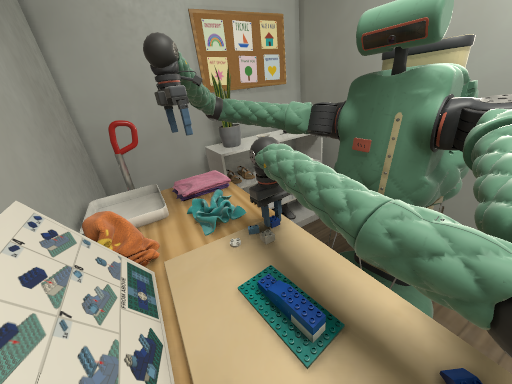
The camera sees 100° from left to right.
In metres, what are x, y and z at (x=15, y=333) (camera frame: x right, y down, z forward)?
(-0.249, 0.147, 0.222)

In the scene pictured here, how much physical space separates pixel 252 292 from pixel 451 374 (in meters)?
0.312

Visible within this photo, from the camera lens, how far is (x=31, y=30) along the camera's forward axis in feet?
3.305

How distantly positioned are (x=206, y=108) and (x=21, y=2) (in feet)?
3.181

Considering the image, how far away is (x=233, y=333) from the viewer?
37.8 centimetres

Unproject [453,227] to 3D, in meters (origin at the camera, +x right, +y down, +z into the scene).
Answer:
(0.212, 0.038, 0.229)

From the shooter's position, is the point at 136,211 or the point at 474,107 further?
the point at 136,211

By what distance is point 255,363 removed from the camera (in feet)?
1.092

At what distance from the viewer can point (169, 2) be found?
1.227 metres

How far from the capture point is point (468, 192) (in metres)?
1.080

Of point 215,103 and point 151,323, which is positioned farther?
point 215,103

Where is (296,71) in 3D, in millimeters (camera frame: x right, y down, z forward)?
(336, -1000, 1778)

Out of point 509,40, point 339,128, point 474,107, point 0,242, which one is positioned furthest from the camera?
point 509,40

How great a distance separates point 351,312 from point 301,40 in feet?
6.318

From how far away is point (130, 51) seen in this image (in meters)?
1.210

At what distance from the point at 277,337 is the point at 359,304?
16.5cm

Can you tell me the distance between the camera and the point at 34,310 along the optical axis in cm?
25.4

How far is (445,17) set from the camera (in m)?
0.517

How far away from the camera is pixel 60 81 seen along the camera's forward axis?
3.639ft

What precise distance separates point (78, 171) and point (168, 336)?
93.7cm

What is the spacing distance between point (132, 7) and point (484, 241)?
1.666m

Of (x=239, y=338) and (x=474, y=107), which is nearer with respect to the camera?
(x=239, y=338)

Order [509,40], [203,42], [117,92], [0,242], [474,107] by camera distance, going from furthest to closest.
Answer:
[203,42], [117,92], [509,40], [474,107], [0,242]
